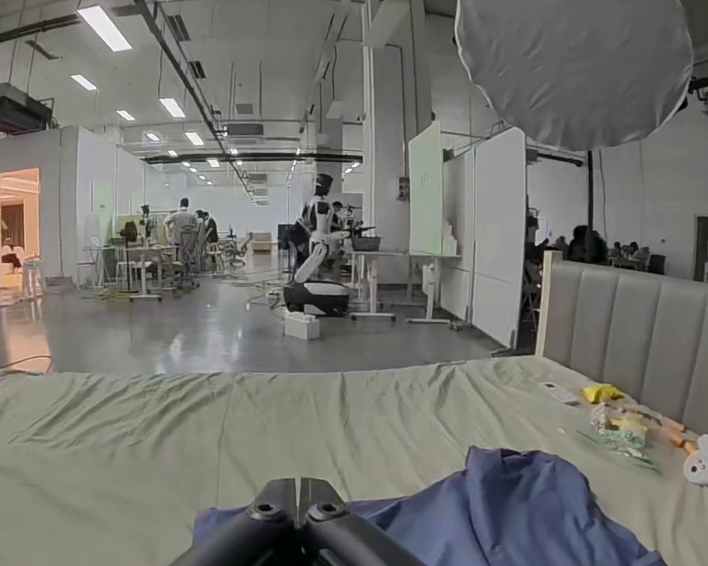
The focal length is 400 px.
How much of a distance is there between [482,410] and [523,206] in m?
2.29

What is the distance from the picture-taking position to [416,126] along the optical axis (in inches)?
248.39

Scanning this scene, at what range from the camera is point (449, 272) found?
4.48 meters

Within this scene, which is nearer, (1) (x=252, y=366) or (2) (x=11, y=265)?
(1) (x=252, y=366)

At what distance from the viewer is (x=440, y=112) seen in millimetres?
6716

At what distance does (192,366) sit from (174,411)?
2.00 m

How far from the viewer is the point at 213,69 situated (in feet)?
24.88

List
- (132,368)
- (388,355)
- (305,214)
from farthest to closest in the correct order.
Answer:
(305,214), (388,355), (132,368)

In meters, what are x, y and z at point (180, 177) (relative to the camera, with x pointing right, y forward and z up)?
(-3.321, 7.169, 2.094)

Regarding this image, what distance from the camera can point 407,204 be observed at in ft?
20.58

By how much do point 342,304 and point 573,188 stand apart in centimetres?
688.4

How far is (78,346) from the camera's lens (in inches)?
116.06

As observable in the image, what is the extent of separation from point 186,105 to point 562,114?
7736 millimetres

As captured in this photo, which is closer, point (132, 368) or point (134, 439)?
point (134, 439)

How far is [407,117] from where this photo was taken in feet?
20.58

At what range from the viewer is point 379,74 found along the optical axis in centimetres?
611.6

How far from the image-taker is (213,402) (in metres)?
0.93

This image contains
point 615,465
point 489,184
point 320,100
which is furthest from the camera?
point 320,100

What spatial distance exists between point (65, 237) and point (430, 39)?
742.3 centimetres

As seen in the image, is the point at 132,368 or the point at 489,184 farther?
the point at 489,184

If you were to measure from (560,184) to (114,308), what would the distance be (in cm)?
899.9

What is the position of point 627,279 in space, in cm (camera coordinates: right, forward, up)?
(79.5, 101.1, 2.0)

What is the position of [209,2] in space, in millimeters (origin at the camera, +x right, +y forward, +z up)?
(-2316, 5651, 4970)
